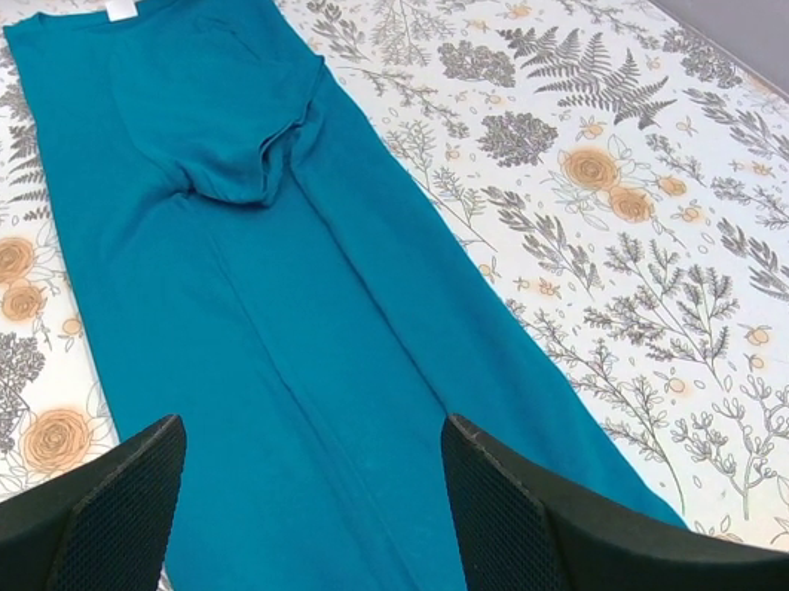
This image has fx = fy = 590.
I want a half-size crop that excludes the part of the floral cloth at (602, 158). Which half do I discard, right or left? right
Turning the picture 90 degrees anticlockwise into portrait, which half would hold the floral cloth at (602, 158), the bottom or top? top
